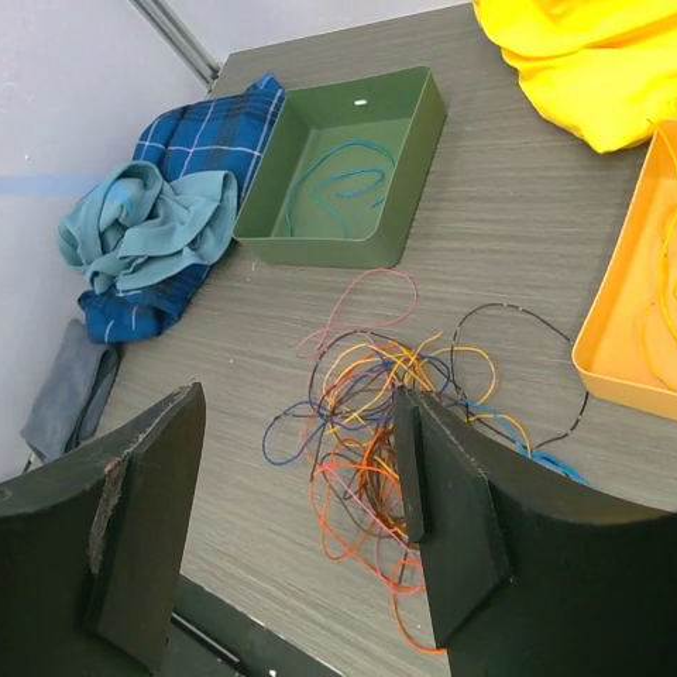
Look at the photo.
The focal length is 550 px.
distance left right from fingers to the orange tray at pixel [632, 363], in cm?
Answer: right 23.8
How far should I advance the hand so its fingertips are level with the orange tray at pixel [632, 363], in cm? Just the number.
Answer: 16.1
